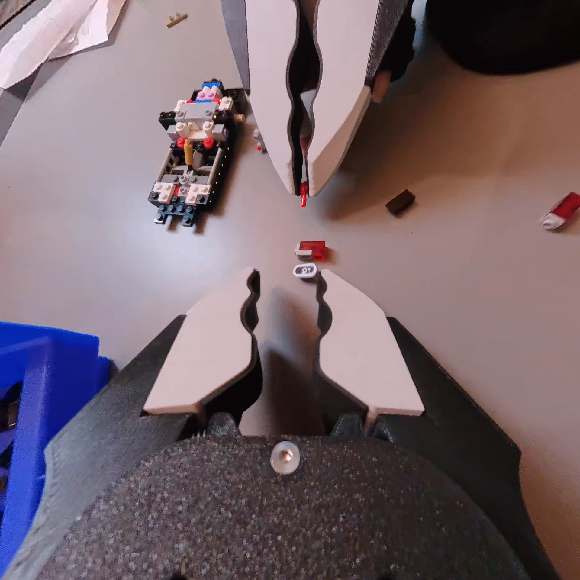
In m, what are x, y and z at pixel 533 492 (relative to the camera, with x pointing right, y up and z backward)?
(0.107, -0.089, -0.107)

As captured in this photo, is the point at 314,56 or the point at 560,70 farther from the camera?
the point at 560,70

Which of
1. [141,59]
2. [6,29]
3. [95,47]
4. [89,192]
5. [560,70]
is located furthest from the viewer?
[6,29]

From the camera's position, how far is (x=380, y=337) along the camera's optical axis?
0.275 feet

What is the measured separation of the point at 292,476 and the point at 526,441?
13.1 centimetres

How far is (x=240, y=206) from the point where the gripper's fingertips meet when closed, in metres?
0.075

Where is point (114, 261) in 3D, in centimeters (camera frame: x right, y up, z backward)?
(-13.8, 2.2, -19.1)

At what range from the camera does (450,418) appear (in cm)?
6.0

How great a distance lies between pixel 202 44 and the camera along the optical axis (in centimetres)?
24.8

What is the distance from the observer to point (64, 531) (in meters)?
0.042

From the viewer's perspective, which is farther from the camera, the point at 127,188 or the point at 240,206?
the point at 127,188

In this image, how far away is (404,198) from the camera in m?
0.150

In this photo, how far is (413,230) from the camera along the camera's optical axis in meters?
0.151

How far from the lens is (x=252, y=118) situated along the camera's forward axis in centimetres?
20.6

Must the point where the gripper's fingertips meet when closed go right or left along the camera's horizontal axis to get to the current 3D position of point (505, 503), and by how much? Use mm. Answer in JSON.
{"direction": "right", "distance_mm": 42}

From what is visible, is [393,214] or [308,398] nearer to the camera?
[308,398]

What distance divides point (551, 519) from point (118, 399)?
174 millimetres

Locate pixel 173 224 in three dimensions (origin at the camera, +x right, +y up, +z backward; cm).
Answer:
(-9.1, 5.1, -19.0)

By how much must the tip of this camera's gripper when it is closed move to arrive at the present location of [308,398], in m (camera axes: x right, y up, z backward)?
(0.012, -0.070, 0.008)

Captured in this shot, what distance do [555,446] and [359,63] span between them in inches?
7.66

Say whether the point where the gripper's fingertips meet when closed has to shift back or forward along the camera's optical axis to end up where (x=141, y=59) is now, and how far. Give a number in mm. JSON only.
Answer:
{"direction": "forward", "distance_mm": 119}

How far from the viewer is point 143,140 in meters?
0.225

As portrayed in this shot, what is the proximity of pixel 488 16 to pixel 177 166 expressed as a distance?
240 millimetres

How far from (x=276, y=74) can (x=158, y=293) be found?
0.496ft

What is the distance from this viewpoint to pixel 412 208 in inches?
6.09

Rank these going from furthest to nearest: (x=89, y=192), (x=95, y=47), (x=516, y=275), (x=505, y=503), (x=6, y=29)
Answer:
1. (x=6, y=29)
2. (x=95, y=47)
3. (x=89, y=192)
4. (x=516, y=275)
5. (x=505, y=503)

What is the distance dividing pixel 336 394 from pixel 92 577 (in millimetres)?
54
